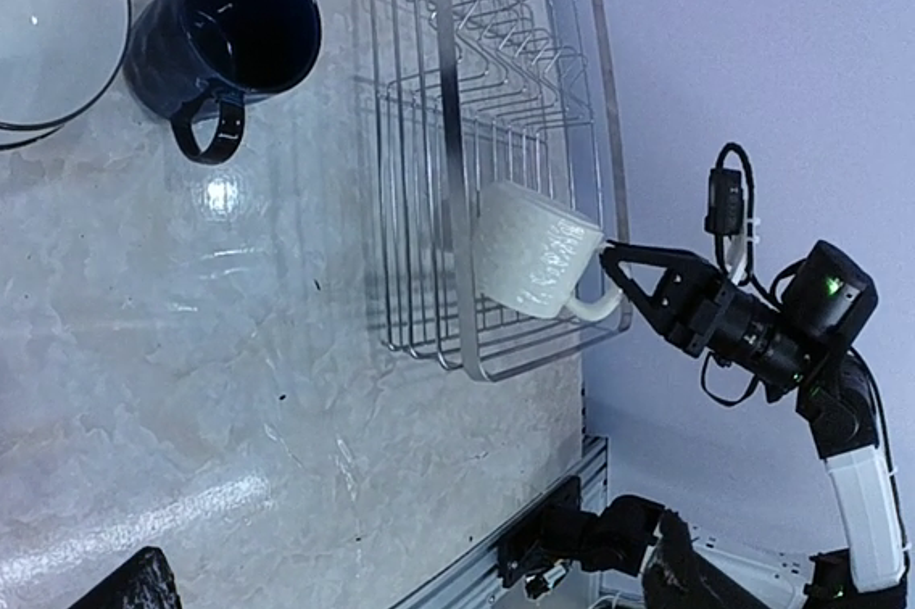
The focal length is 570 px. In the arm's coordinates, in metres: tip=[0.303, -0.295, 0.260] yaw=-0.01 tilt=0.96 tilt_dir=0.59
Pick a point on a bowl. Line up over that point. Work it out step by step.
Bowl: at (5, 15)
Spot straight below the gripper: (47, 409)
Error right in the image ≈ -0.040 m
Error up in the image ≈ 0.212 m
Image right, in the arm's axes = (cos(yaw), sin(yaw)) = (cos(-0.01), sin(-0.01)) = (1.000, -0.010)
Image up, in the arm's axes = (-sin(yaw), cos(yaw)) = (0.010, 1.000)
Move = error right · image right + error up · image up = -0.040 · (1.000, -0.010) + 0.212 · (0.010, 1.000) = (-0.038, 0.212) m
New position = tip + move = (0.303, -0.295) + (-0.038, 0.212) = (0.265, -0.083) m
Distance to move = √((-0.038)² + 0.212²) = 0.215 m
Lined up before moving (within 0.02 m)? 0.215 ≥ 0.02, so no
